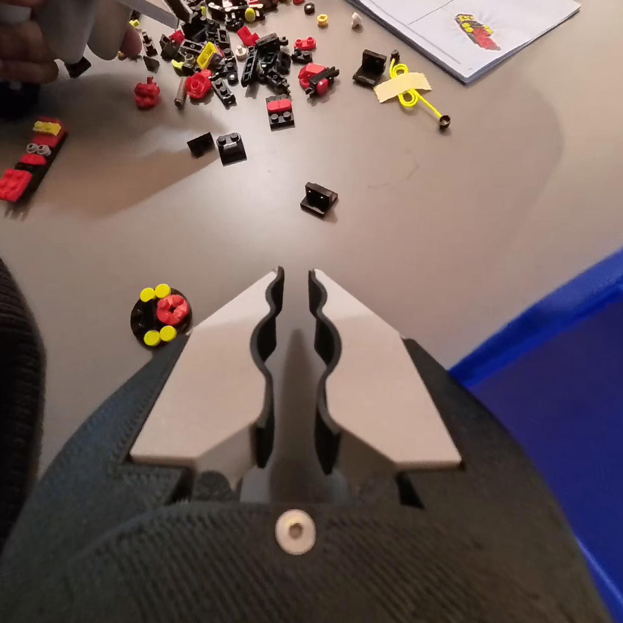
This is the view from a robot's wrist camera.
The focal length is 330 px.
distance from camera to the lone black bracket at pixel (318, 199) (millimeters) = 186
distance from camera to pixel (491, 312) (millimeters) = 166
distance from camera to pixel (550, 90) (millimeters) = 207
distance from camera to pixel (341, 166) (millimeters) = 199
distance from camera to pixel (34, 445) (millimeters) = 157
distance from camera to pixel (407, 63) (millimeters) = 223
